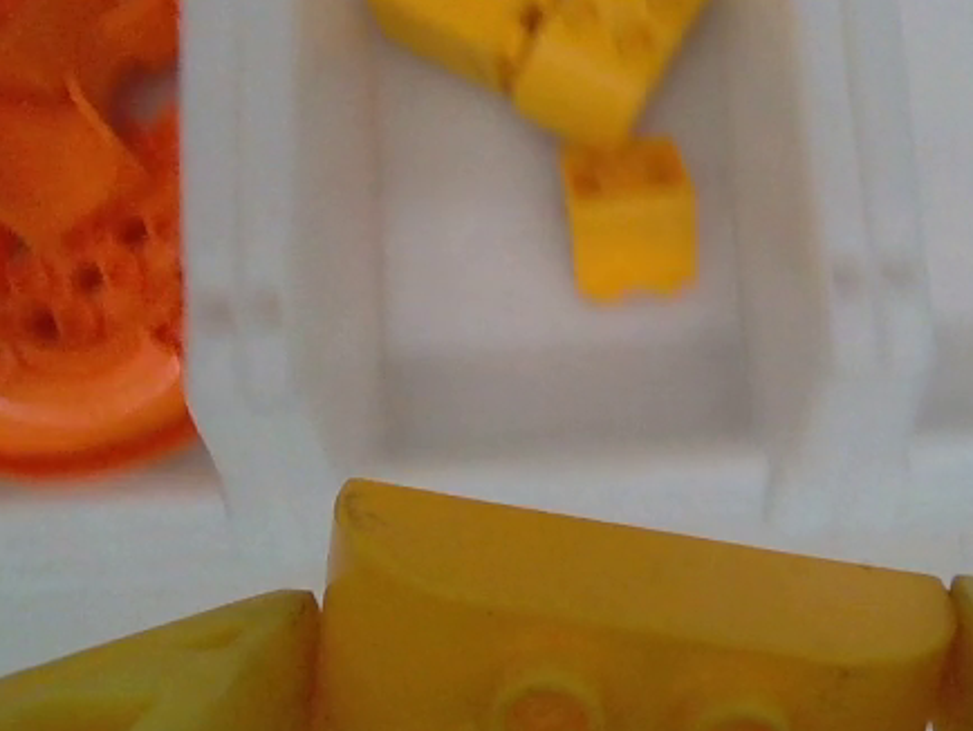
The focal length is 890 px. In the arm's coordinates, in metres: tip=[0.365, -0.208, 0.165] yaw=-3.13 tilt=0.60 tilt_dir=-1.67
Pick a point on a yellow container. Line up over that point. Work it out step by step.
Yellow container: pixel (543, 487)
Where the gripper would land: (625, 634)
Gap right in the picture ≈ -0.011 m
Gap up in the picture ≈ 0.010 m
Picture right, in the arm's axes = (cos(yaw), sin(yaw)) = (cos(-3.13), sin(-3.13)) = (-1.000, -0.012)
Picture up, in the arm's axes = (-sin(yaw), cos(yaw)) = (0.012, -1.000)
Move = gap right × picture right + gap up × picture up = -0.011 × (-1.000, -0.012) + 0.010 × (0.012, -1.000) = (0.011, -0.010) m
New position = tip + move = (0.365, -0.208) + (0.011, -0.010) = (0.376, -0.218) m
Distance to move = √(0.011² + (-0.010)²) = 0.015 m
Lined up before the move (within 0.02 m)? 0.015 < 0.02, so yes
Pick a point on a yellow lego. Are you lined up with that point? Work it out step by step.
Yellow lego: pixel (633, 611)
Where the gripper would land: (625, 634)
Gap right in the picture ≈ -0.001 m
Gap up in the picture ≈ 0.006 m
Picture right, in the arm's axes = (cos(yaw), sin(yaw)) = (cos(-3.13), sin(-3.13)) = (-1.000, -0.012)
Picture up, in the arm's axes = (-sin(yaw), cos(yaw)) = (0.012, -1.000)
Move = gap right × picture right + gap up × picture up = -0.001 × (-1.000, -0.012) + 0.006 × (0.012, -1.000) = (0.001, -0.006) m
New position = tip + move = (0.365, -0.208) + (0.001, -0.006) = (0.366, -0.214) m
Distance to move = √(0.001² + (-0.006)²) = 0.006 m
Lined up (within 0.02 m)? 0.006 < 0.02, so yes
